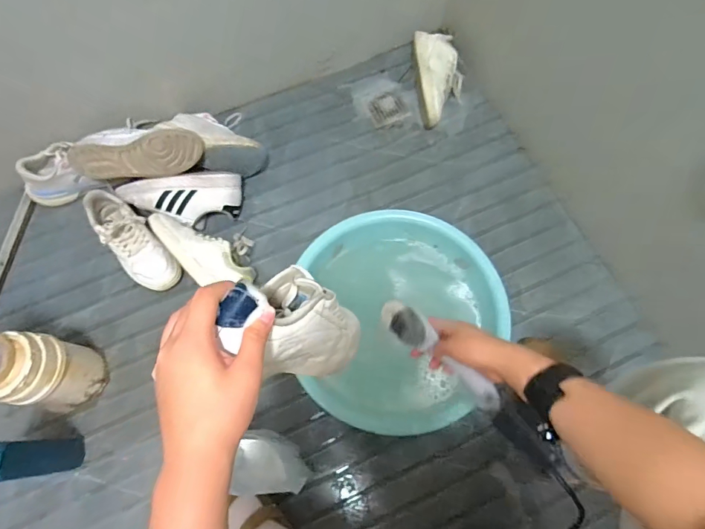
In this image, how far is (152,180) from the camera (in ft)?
2.820

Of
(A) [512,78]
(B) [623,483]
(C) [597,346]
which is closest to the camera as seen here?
(B) [623,483]

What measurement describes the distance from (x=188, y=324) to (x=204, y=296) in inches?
0.97

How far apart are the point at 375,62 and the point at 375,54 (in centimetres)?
2.7

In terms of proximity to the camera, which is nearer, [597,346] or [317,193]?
[597,346]

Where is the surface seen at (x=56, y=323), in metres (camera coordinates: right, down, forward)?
(-0.592, 0.118, 0.850)

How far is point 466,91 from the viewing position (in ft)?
3.293

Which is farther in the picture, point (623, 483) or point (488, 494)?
point (488, 494)

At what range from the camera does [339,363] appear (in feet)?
1.609

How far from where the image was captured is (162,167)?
86.5cm

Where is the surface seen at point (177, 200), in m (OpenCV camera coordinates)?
(-0.358, -0.131, 0.867)

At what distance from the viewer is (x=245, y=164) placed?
36.43 inches

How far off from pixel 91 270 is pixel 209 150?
0.351 meters

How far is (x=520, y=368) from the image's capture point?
456mm

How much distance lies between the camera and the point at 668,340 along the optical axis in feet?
2.516

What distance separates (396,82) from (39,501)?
1099mm

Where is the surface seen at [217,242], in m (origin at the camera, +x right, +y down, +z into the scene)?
(-0.264, -0.043, 0.831)

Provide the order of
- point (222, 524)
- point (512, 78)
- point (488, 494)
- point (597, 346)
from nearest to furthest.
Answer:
point (222, 524)
point (488, 494)
point (597, 346)
point (512, 78)

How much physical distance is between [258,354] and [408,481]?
56.1 centimetres

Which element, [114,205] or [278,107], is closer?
[114,205]

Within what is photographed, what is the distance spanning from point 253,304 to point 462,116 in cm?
81.8

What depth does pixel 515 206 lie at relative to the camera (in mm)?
908

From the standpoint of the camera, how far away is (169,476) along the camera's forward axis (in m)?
0.291
